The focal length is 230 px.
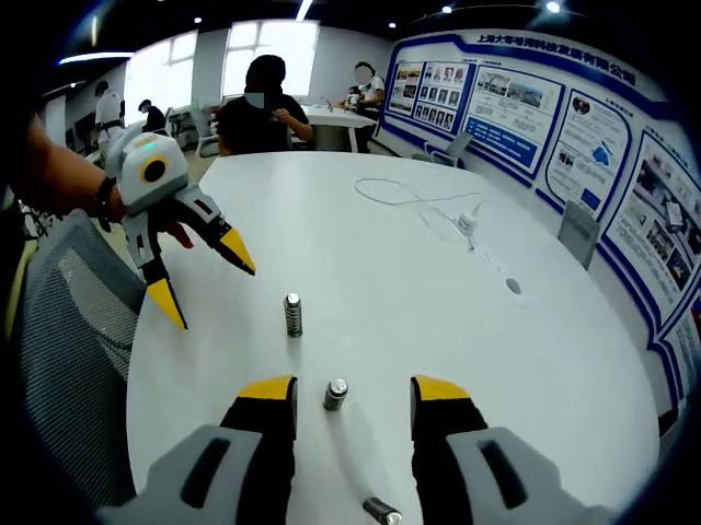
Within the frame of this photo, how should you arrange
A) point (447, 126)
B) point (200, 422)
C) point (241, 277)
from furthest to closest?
point (447, 126), point (241, 277), point (200, 422)

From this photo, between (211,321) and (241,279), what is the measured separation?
0.234 feet

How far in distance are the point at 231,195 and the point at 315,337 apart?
1.249ft

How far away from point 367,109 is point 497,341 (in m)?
2.594

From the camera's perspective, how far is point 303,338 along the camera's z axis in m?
0.233

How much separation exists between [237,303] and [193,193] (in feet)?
0.451

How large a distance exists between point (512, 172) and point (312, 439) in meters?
2.501

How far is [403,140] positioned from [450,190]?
334.0cm

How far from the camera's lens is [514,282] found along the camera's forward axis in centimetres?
37.2

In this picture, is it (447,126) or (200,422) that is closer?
(200,422)

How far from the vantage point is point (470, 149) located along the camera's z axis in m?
2.173

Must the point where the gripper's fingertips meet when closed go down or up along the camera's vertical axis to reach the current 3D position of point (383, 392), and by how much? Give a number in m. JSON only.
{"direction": "down", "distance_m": 0.057}

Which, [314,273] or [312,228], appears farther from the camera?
[312,228]

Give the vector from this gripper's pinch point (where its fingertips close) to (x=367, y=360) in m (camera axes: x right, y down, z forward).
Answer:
(0.009, 0.031, 0.101)

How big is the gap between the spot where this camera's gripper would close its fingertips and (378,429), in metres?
0.098

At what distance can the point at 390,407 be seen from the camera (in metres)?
0.192

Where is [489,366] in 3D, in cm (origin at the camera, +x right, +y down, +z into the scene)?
(16.7, 12.0, 23.5)

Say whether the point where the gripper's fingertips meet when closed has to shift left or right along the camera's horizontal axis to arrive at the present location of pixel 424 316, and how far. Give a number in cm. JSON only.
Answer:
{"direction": "right", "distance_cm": 8.5}

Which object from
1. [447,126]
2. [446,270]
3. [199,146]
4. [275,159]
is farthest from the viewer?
[447,126]

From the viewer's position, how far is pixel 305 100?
328.9 cm

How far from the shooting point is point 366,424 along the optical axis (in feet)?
0.578

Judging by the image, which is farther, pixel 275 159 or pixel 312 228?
pixel 275 159

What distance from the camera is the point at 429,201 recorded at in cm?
55.5

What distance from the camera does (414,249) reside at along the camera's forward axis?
15.10 inches

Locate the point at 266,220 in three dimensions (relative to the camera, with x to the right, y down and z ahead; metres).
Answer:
(-0.154, -0.088, 0.379)

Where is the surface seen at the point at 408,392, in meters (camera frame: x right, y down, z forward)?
(0.053, 0.122, 0.206)

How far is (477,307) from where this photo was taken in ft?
1.006
